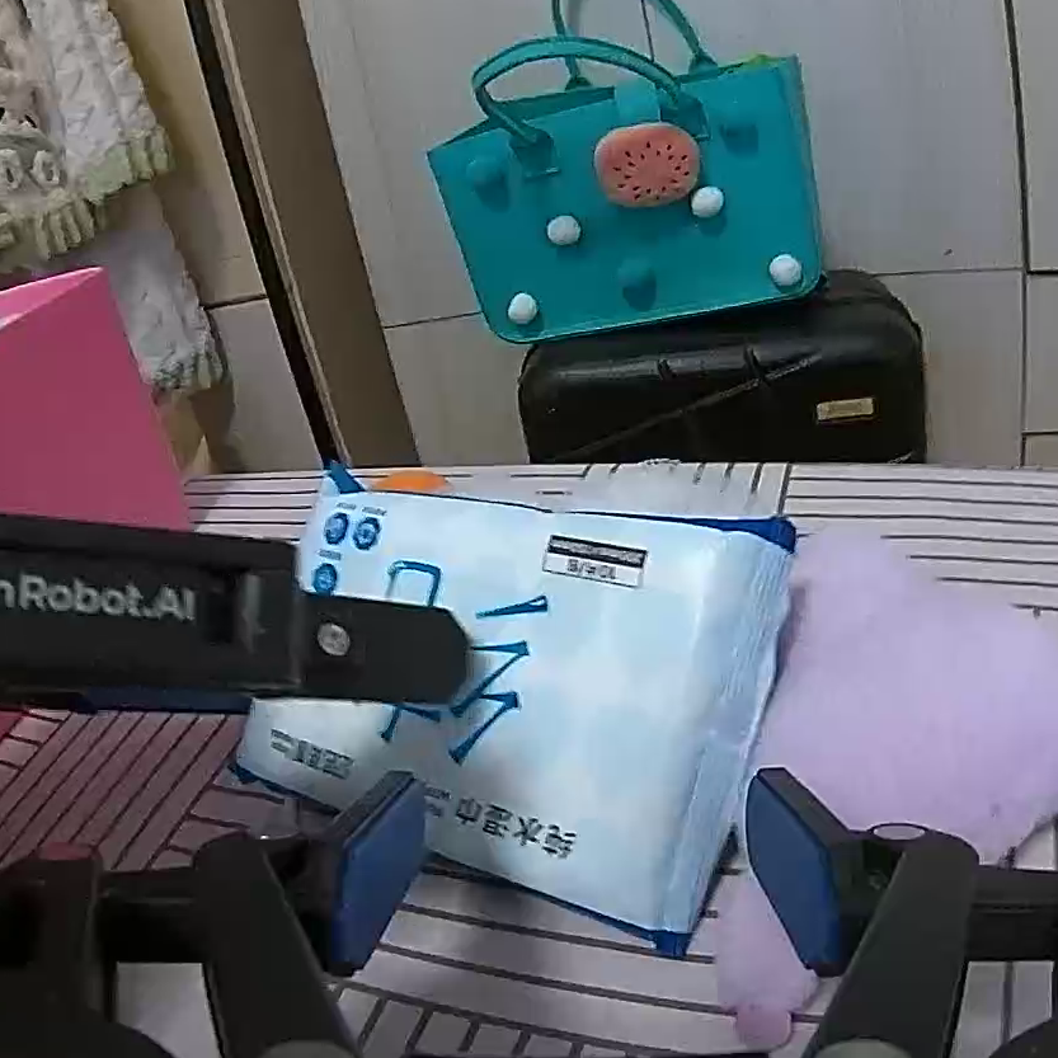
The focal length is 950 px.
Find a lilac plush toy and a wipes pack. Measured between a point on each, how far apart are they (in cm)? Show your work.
Lilac plush toy: pixel (924, 701), depth ≈ 15.9 cm
Wipes pack: pixel (584, 770), depth ≈ 17.6 cm
Gap across the image ≈ 6.2 cm
Depth gap = 17.6 - 15.9 = 1.7 cm
Total distance = √(gap across the image² + depth gap²) = √(6.2² + 1.7²) = 6.4 cm
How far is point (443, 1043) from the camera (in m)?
0.16
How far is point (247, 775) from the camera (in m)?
0.23
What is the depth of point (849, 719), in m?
0.16
